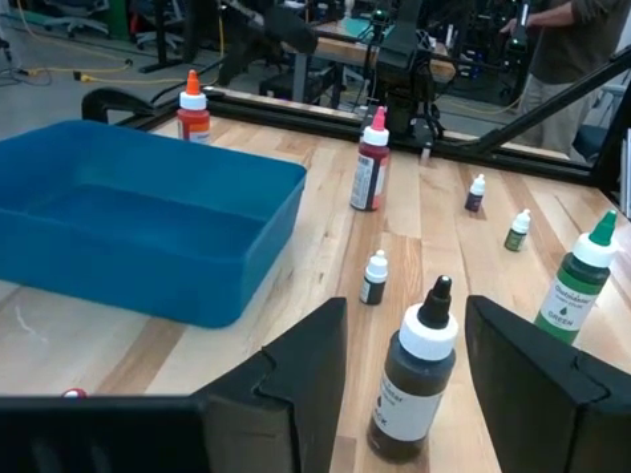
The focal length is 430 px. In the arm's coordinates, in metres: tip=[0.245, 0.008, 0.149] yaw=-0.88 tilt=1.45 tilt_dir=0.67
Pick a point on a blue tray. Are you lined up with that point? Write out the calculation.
Blue tray: pixel (126, 218)
Going straight down, the gripper lands: below the picture
Error right in the picture ≈ -0.226 m
Error up in the picture ≈ 0.292 m
Picture right, in the arm's axes = (cos(yaw), sin(yaw)) = (cos(-0.88), sin(-0.88)) = (0.637, -0.771)
Picture up, in the arm's axes = (-sin(yaw), cos(yaw)) = (0.771, 0.637)
Move = error right × picture right + error up × picture up = -0.226 × (0.637, -0.771) + 0.292 × (0.771, 0.637) = (0.081, 0.360) m
New position = tip + move = (0.245, 0.008) + (0.081, 0.360) = (0.326, 0.368) m
Distance to move = √(0.081² + 0.360²) = 0.369 m
Lined up (within 0.02 m)? 0.369 ≥ 0.02, so no
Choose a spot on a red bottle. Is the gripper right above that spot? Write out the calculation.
Red bottle: pixel (365, 194)
Going straight down, the gripper lands: below the picture
Error right in the picture ≈ 0.003 m
Error up in the picture ≈ 0.390 m
Picture right, in the arm's axes = (cos(yaw), sin(yaw)) = (cos(-0.88), sin(-0.88)) = (0.637, -0.771)
Picture up, in the arm's axes = (-sin(yaw), cos(yaw)) = (0.771, 0.637)
Move = error right × picture right + error up × picture up = 0.003 × (0.637, -0.771) + 0.390 × (0.771, 0.637) = (0.303, 0.246) m
New position = tip + move = (0.245, 0.008) + (0.303, 0.246) = (0.548, 0.254) m
Distance to move = √(0.303² + 0.246²) = 0.390 m
Lined up (within 0.02 m)? 0.390 ≥ 0.02, so no
